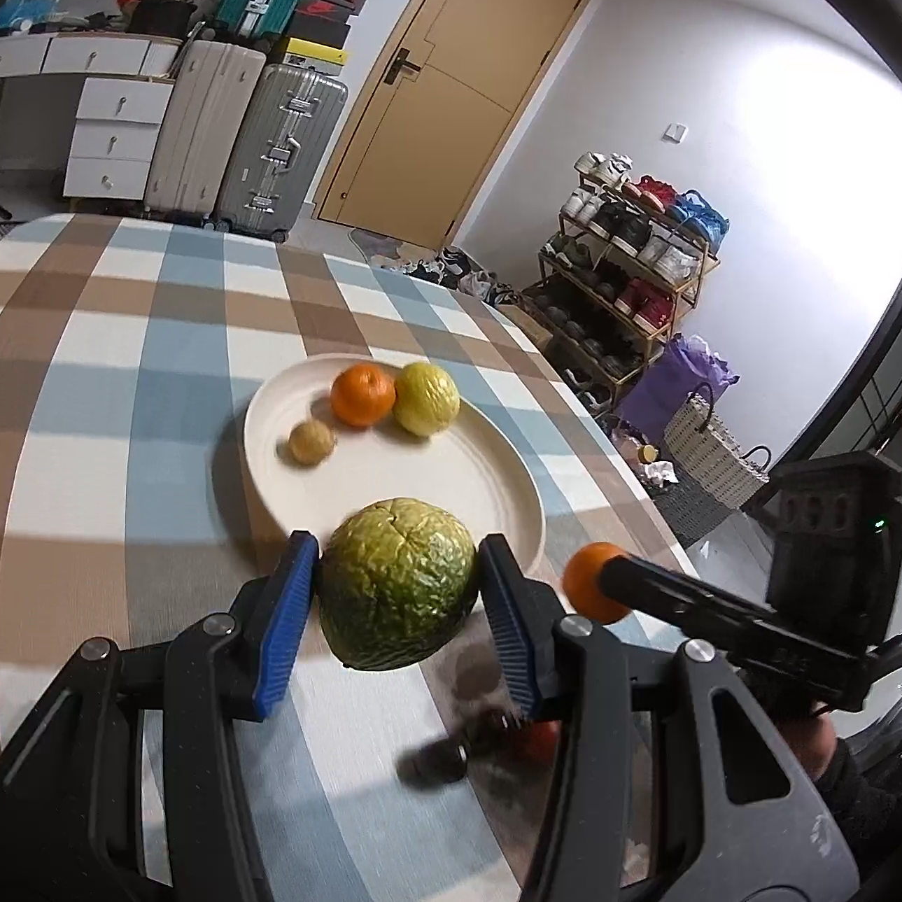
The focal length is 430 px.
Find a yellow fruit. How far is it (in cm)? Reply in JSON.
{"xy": [426, 407], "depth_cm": 29.1}
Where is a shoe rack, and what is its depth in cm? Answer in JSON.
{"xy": [686, 294], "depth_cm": 134.7}
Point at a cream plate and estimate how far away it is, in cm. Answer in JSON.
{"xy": [464, 470], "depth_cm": 31.3}
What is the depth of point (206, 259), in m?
0.392
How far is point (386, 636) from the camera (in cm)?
10.1
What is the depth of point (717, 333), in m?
1.344
